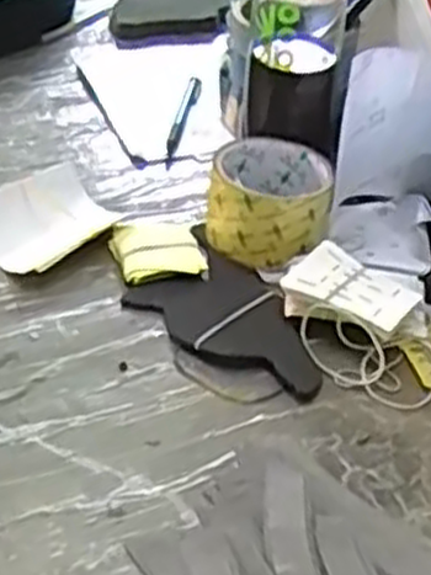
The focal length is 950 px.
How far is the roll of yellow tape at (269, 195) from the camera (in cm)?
69.2
